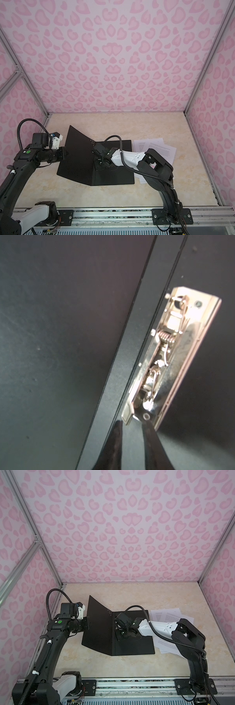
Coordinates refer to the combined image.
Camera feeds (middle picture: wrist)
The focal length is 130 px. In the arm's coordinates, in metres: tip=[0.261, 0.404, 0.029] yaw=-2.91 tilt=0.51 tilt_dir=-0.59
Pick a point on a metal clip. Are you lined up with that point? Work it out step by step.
Metal clip: at (173, 348)
Going straight down, the gripper lands at: (132, 425)
Gap right in the picture: about 0.027 m
Gap up in the picture: about 0.053 m
Picture right, in the arm's axes = (cos(yaw), sin(yaw)) = (cos(-2.91), sin(-2.91)) = (-0.973, -0.230)
Picture up, in the arm's axes = (-sin(yaw), cos(yaw)) = (0.230, -0.973)
Move = gap right * picture right + gap up * picture up = 0.027 * (-0.973, -0.230) + 0.053 * (0.230, -0.973) = (-0.014, -0.058) m
New position = tip + move = (0.261, 0.404) + (-0.014, -0.058) = (0.247, 0.346) m
Distance to move = sqrt((-0.014)^2 + (-0.058)^2) = 0.060 m
Lined up (within 0.02 m)? 0.060 >= 0.02, so no
